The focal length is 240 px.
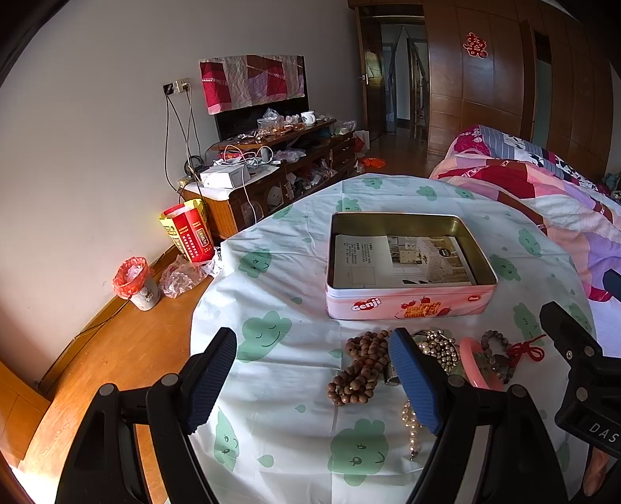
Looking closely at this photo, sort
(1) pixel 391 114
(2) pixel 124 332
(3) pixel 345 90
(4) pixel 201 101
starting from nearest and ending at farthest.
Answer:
(2) pixel 124 332 → (4) pixel 201 101 → (3) pixel 345 90 → (1) pixel 391 114

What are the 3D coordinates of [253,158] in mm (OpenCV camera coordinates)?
(-311, -518, 1240)

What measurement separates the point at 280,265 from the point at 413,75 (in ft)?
16.14

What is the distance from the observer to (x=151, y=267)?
1224 millimetres

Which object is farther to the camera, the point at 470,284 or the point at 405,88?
the point at 405,88

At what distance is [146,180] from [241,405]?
1.34m

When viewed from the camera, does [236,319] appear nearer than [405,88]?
Yes

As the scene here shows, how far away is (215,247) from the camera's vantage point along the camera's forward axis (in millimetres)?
1309

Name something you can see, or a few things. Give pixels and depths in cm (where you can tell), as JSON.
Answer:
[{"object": "pearl strand", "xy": [411, 428]}, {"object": "wooden beads", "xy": [360, 367], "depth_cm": 18.1}, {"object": "tin", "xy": [407, 306], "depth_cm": 22.9}]

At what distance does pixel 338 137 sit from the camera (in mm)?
1743

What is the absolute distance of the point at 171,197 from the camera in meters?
1.24

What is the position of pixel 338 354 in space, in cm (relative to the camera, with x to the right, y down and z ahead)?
(2.7, 9.6, 21.2)

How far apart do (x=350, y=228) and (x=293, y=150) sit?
134.6 cm

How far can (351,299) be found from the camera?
23.1 centimetres

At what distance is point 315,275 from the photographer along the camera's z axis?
12.06 inches

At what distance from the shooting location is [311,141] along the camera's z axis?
66.04 inches

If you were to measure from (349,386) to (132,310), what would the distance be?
1.39 meters

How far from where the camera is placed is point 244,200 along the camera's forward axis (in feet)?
3.79
